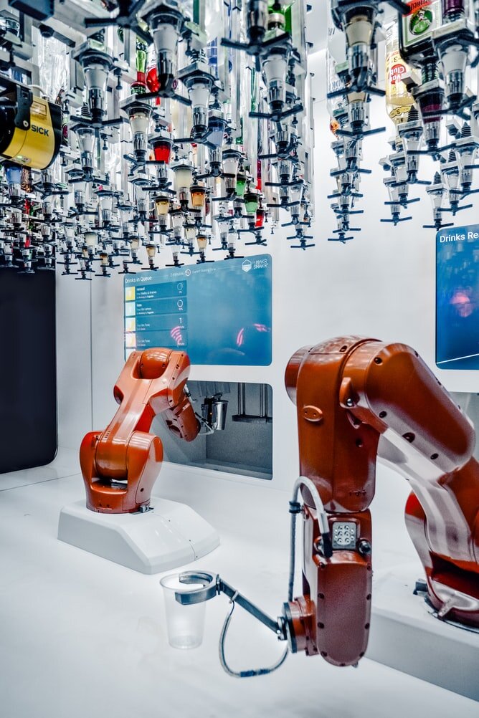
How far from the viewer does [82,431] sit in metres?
5.45

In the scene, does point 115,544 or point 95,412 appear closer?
point 115,544

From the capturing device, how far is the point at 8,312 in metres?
5.35

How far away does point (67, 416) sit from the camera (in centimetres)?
564

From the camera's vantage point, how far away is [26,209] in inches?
111

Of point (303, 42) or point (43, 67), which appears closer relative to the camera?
point (303, 42)

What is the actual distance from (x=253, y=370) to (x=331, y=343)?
2.63m

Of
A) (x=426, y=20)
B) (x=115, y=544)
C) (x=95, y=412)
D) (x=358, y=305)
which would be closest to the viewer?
(x=426, y=20)

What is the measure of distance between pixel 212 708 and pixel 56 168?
2188 mm

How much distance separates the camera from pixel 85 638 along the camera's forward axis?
2129mm

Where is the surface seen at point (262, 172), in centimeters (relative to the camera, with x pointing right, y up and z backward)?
(10, 80, -223)

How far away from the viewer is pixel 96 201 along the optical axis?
2.59 m

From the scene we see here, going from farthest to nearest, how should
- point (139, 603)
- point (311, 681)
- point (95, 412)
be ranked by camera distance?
1. point (95, 412)
2. point (139, 603)
3. point (311, 681)

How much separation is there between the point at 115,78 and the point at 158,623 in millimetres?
2080

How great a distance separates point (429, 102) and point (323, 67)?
8.95 ft

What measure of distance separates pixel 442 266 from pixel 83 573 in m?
2.63

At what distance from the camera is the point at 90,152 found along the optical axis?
1.67 metres

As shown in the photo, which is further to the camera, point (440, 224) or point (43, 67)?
point (440, 224)

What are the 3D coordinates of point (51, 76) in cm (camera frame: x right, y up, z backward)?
(-68, 103, -191)

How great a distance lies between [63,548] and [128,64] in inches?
108

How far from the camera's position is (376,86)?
1220mm

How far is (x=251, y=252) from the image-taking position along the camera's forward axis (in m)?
4.03

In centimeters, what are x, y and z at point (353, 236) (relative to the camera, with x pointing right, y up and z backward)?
(75, 81, -346)
